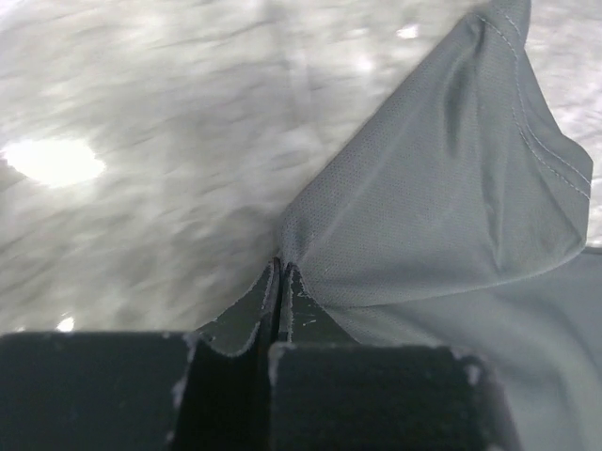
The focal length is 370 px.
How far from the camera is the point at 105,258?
0.128m

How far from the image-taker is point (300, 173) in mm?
150

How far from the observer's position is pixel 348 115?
0.504 feet

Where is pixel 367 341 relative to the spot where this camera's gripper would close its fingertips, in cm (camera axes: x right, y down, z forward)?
(3.8, 3.7, 2.8)

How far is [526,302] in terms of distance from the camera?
0.226 m

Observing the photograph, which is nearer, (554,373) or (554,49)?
(554,49)

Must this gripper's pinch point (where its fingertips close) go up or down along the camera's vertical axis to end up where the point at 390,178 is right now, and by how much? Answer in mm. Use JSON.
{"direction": "up", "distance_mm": 41}

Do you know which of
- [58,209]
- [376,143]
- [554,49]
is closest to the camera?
[58,209]

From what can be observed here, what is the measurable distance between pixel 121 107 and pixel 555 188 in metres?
0.230

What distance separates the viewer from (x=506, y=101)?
186 millimetres

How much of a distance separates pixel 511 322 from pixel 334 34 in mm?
194

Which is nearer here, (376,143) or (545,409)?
(376,143)

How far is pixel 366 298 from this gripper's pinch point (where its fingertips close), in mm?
48

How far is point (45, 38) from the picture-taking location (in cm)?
11.0

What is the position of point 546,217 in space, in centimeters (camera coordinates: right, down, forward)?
(14.7, -0.6, 21.7)

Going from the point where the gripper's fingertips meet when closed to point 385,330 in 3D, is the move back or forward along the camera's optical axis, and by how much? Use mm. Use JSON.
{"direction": "forward", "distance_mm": 32}

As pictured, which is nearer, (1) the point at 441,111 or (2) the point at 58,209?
(2) the point at 58,209

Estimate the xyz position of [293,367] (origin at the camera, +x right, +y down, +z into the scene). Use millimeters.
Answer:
(-1, 12, 32)

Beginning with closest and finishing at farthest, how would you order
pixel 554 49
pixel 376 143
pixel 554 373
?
pixel 376 143
pixel 554 49
pixel 554 373

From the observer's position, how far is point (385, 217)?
17.2 centimetres

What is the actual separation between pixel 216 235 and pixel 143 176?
0.111 ft

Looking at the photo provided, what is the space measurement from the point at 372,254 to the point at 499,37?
0.399ft

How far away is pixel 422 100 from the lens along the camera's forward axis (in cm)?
16.8

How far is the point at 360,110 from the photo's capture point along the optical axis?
155 mm

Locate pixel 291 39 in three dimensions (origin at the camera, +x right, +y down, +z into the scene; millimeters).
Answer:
(-3, -71, 139)

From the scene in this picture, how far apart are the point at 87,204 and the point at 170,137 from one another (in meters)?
0.036

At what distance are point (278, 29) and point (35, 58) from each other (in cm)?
8.0
